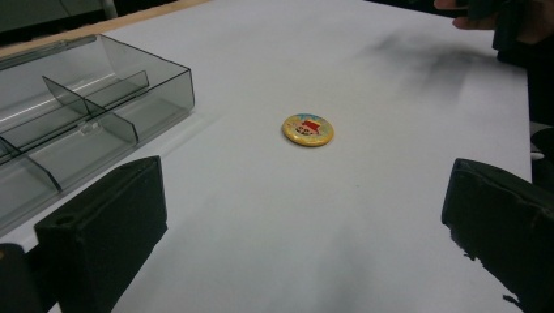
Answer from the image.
**Question:** Which is more close to camera, the spot at pixel (102, 217) or the spot at pixel (481, 99)? Tell me briefly.
**Answer:** The spot at pixel (102, 217) sits closer.

**Question:** What distance separates the spot at pixel (322, 248) from the camera? I need it in millimeters. Tell me briefly.
**Answer:** The camera is 171 millimetres from the spot at pixel (322, 248).

**Question:** What distance separates the spot at pixel (473, 277) from the camera? I need it in millimeters. Tell me briefly.
**Answer:** Approximately 163 millimetres.

**Question:** Less than 91 millimetres from the camera: is that where the spot at pixel (102, 231) is? Reply YES or NO.
**Answer:** YES

**Question:** Which of the spot at pixel (251, 144) and the spot at pixel (369, 58) is the camera farther from? Tell me briefly.
**Answer:** Probably the spot at pixel (369, 58).

**Question:** What is the direct line distance between the spot at pixel (369, 58) and the spot at pixel (251, 144)? I need it in millimeters. Tell me briefly.
**Answer:** I get 227 millimetres.

